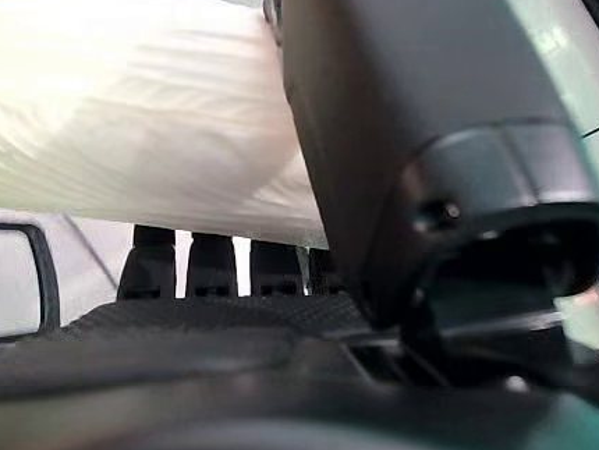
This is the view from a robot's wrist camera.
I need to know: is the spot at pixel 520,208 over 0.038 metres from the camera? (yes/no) Yes.
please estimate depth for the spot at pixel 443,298 ~0.062 metres.
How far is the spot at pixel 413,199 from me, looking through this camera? ~0.055 metres.
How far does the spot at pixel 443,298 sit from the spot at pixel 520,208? ~0.016 metres.
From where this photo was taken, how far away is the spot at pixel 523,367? ~0.060 metres.
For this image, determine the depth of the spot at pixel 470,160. ~0.054 metres.
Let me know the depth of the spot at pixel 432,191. ~0.054 metres.
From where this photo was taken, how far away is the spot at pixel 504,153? ~0.055 metres.
